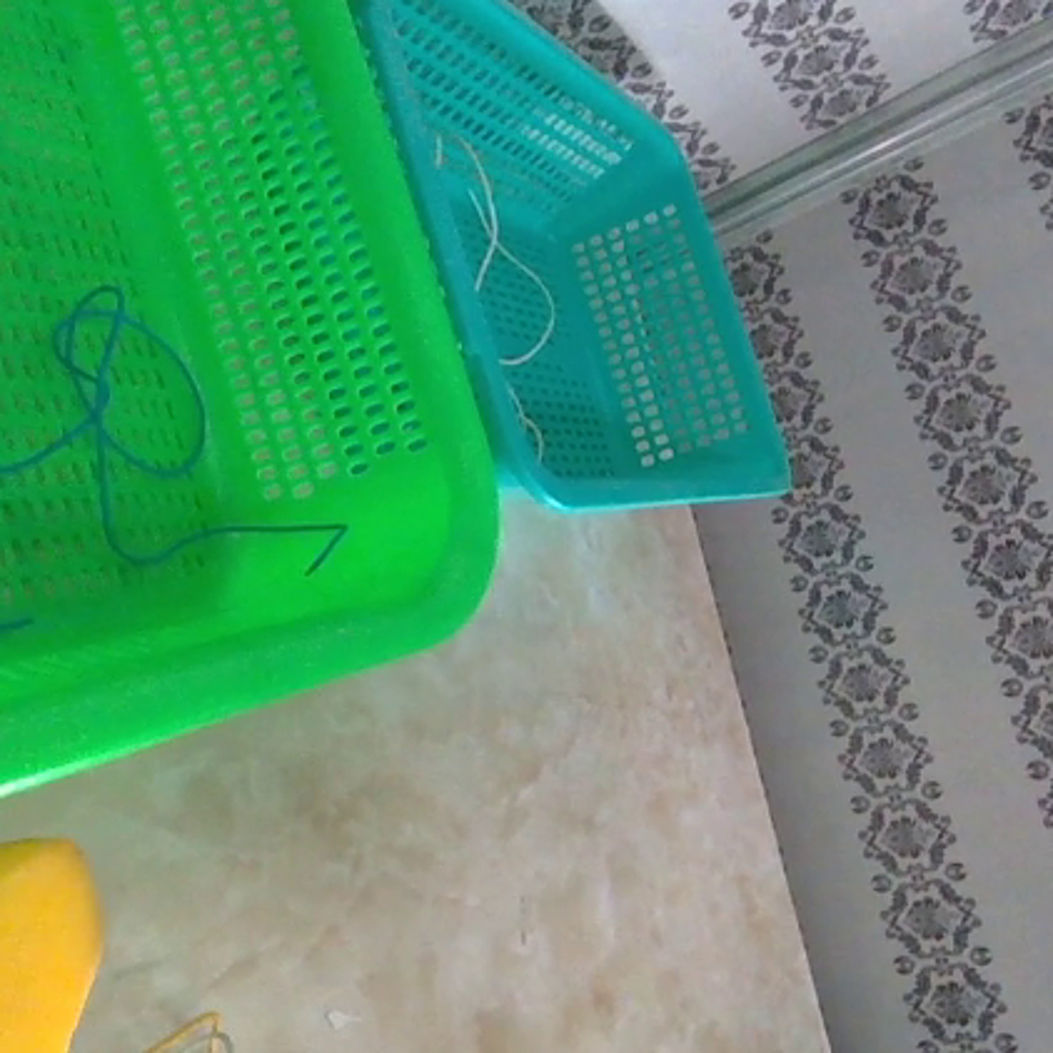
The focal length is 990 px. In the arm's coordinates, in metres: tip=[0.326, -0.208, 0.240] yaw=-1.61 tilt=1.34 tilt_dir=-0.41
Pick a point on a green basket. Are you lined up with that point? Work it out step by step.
Green basket: pixel (48, 116)
Spot straight below the gripper: left of the picture
Gap right in the picture ≈ -0.036 m, after correcting for the viewing angle (in raw pixels, the point is right of the landing spot)
Gap up in the picture ≈ 0.302 m
Picture right, in the arm's axes = (cos(yaw), sin(yaw)) = (cos(-1.61), sin(-1.61)) = (-0.039, -0.999)
Picture up, in the arm's axes = (-sin(yaw), cos(yaw)) = (0.999, -0.039)
Move = gap right × picture right + gap up × picture up = -0.036 × (-0.039, -0.999) + 0.302 × (0.999, -0.039) = (0.303, 0.024) m
Target = tip + move = (0.326, -0.208) + (0.303, 0.024) = (0.629, -0.184) m
Length of the move = √(0.303² + 0.024²) = 0.304 m
Lined up (within 0.02 m)? 0.304 ≥ 0.02, so no
